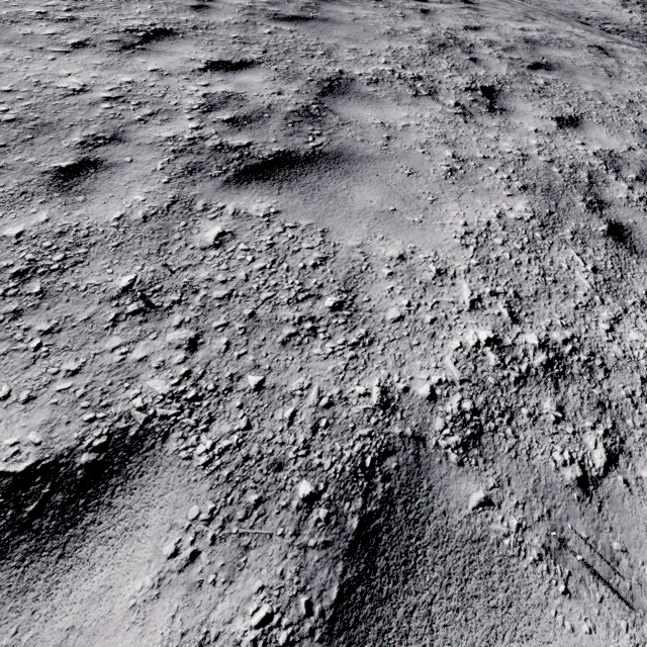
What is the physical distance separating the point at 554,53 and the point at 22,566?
9.54 metres

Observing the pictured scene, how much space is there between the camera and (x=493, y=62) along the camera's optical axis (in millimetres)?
5160

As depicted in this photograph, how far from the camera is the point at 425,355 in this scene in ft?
5.61

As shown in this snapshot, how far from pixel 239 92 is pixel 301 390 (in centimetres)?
312

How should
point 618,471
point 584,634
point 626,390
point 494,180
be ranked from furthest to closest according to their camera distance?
point 494,180 → point 626,390 → point 618,471 → point 584,634

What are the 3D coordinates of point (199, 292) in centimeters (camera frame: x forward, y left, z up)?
(173, 66, 17)

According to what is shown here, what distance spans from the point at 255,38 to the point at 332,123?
2243 mm

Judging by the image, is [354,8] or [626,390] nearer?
[626,390]

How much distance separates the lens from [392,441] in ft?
4.67

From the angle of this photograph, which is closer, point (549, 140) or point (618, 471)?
point (618, 471)

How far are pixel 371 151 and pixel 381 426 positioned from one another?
2.45 meters

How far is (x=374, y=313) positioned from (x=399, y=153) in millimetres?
1891

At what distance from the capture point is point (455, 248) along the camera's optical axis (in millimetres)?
2266

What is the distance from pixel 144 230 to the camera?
75.9 inches

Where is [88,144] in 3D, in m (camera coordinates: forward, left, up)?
(2.33, 1.69, 1.29)

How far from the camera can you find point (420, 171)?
279 cm

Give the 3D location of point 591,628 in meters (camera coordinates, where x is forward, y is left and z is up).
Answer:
(1.14, -0.95, -1.07)

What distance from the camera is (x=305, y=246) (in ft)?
6.75

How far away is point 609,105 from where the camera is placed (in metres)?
4.69

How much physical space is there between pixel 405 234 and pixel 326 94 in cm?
220

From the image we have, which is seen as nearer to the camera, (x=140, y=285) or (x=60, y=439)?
(x=60, y=439)

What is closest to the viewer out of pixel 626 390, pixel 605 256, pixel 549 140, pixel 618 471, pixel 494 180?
pixel 618 471

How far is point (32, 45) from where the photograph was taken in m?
3.14
